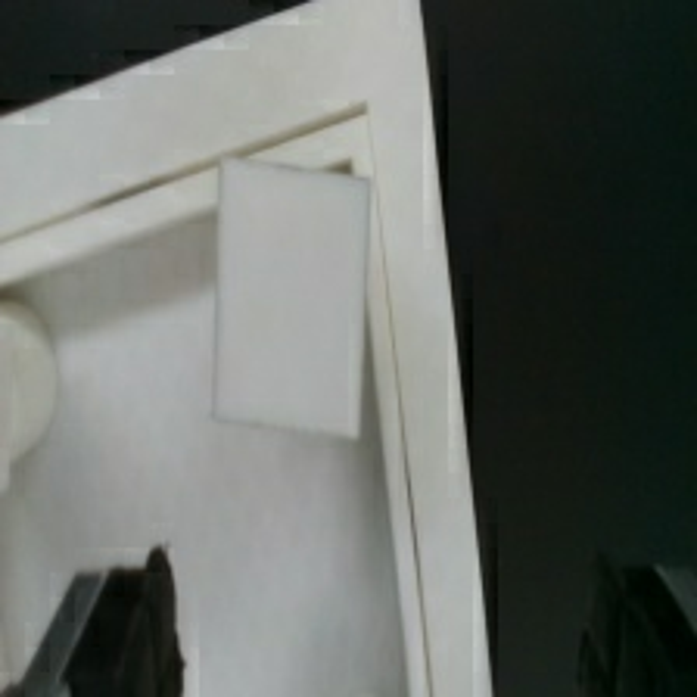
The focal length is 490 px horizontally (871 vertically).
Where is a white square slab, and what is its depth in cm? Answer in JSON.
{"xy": [290, 244], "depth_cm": 10.1}
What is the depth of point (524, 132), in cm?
18.9
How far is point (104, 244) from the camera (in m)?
0.160
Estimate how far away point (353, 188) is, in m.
0.101
